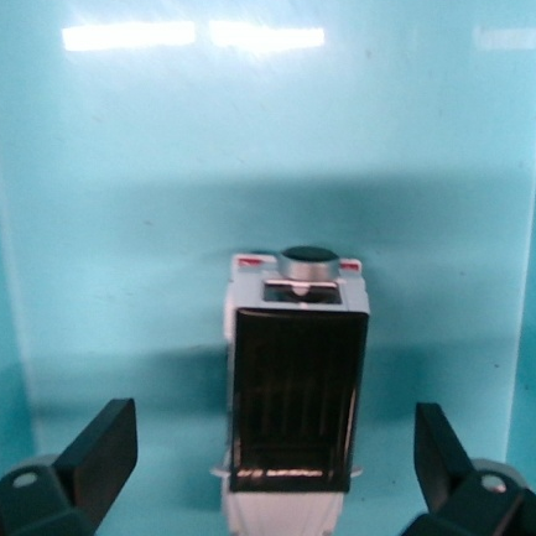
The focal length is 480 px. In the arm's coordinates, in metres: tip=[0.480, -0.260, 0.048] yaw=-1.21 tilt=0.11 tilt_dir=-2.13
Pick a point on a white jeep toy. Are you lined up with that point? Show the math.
White jeep toy: at (293, 388)
Going straight down, the gripper lands at: (279, 415)
Error right in the image ≈ 0.005 m
Error up in the image ≈ 0.013 m
Image right, in the arm's axes = (cos(yaw), sin(yaw)) = (cos(-1.21), sin(-1.21)) = (0.353, -0.936)
Image up, in the arm's axes = (-sin(yaw), cos(yaw)) = (0.936, 0.353)
Move = error right * image right + error up * image up = 0.005 * (0.353, -0.936) + 0.013 * (0.936, 0.353) = (0.014, 0.000) m
New position = tip + move = (0.480, -0.260) + (0.014, 0.000) = (0.494, -0.260) m
Distance to move = sqrt(0.014^2 + 0.000^2) = 0.014 m
Lined up (within 0.02 m)? 0.014 < 0.02, so yes
